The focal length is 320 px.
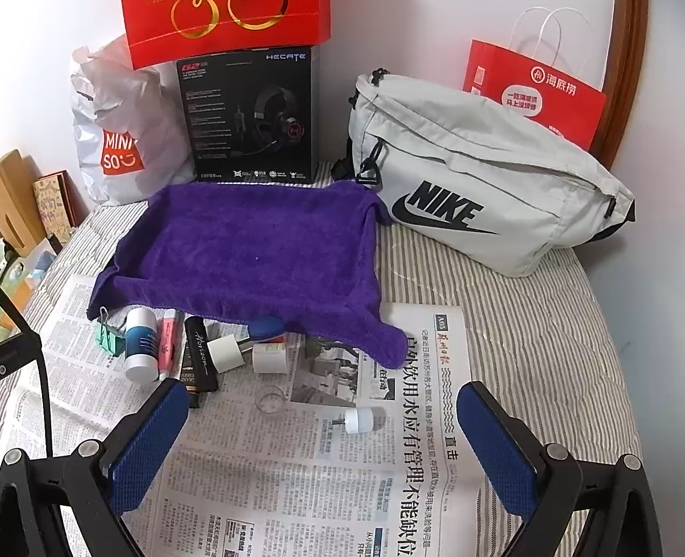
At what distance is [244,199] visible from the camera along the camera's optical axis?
0.442m

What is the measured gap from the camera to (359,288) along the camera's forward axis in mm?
317

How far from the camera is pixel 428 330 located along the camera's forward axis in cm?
32.2

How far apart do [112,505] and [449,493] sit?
254 mm

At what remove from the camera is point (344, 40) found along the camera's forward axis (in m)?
0.408

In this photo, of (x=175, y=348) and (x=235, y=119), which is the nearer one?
(x=175, y=348)

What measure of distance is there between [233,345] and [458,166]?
0.323 m

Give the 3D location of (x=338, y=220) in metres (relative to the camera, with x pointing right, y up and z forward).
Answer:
(-0.005, 0.080, 0.430)

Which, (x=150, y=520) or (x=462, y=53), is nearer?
(x=150, y=520)

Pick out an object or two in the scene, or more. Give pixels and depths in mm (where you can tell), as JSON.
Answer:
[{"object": "clear cup", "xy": [272, 398]}, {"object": "white plug", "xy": [360, 420], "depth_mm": 241}]

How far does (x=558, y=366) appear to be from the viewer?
0.983 ft

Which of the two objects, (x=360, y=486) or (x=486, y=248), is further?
(x=486, y=248)

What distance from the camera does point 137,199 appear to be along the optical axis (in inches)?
18.42

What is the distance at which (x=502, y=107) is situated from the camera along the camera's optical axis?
33.2 cm

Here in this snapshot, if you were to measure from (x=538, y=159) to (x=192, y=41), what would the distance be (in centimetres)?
48.3

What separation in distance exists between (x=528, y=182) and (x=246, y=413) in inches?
15.51

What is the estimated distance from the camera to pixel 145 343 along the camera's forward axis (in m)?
0.263

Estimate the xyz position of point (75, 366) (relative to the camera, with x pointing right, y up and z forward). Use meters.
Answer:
(-0.310, -0.099, 0.258)
